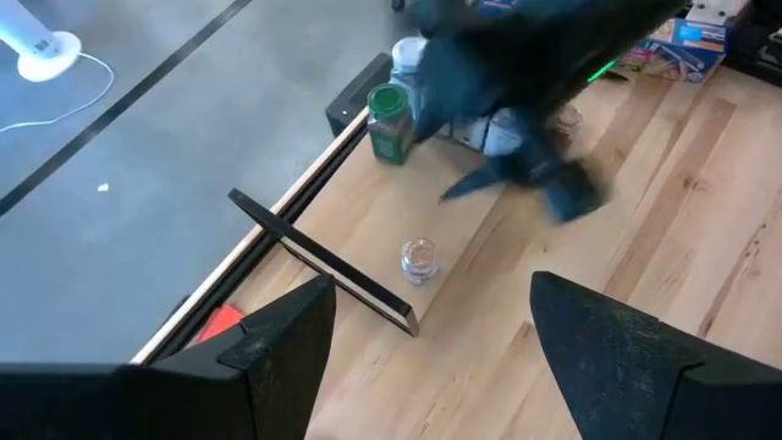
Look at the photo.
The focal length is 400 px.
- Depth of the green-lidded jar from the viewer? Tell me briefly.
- 43.6 cm or so.
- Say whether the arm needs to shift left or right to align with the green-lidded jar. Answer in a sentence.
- I'm going with left.
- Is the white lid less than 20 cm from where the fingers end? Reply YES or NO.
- NO
